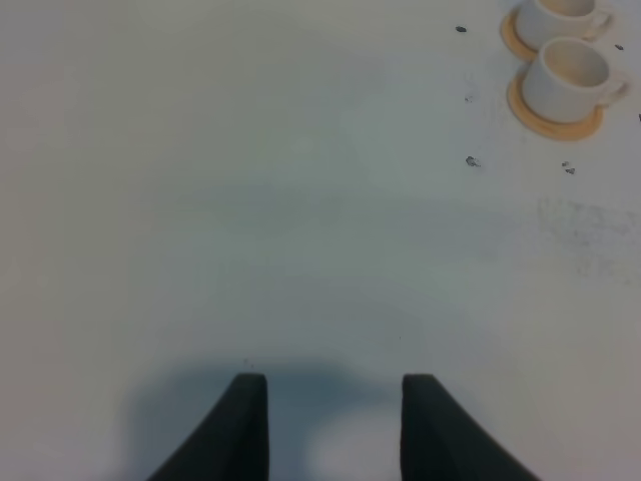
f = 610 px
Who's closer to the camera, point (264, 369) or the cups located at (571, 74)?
point (264, 369)
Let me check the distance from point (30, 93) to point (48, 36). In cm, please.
6.0
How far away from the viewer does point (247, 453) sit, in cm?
9.6
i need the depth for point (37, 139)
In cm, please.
40.4
